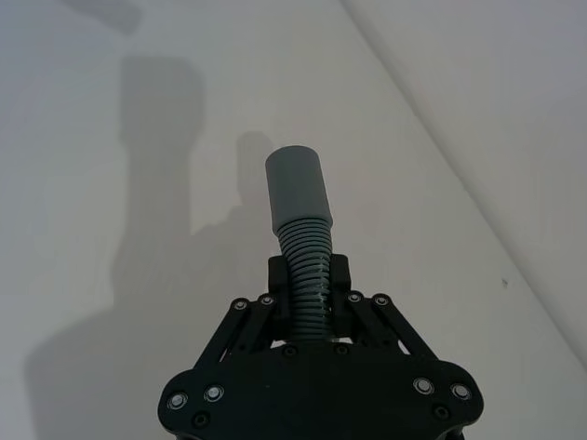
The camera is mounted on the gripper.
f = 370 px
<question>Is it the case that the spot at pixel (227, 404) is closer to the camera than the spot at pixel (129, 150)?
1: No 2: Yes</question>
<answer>2: Yes</answer>
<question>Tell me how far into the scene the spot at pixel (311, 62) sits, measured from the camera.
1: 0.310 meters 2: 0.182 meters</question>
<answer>1: 0.310 meters</answer>
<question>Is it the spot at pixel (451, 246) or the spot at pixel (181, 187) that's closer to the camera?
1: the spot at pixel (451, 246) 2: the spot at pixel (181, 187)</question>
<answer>2: the spot at pixel (181, 187)</answer>
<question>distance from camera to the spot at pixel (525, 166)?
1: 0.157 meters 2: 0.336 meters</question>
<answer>2: 0.336 meters</answer>
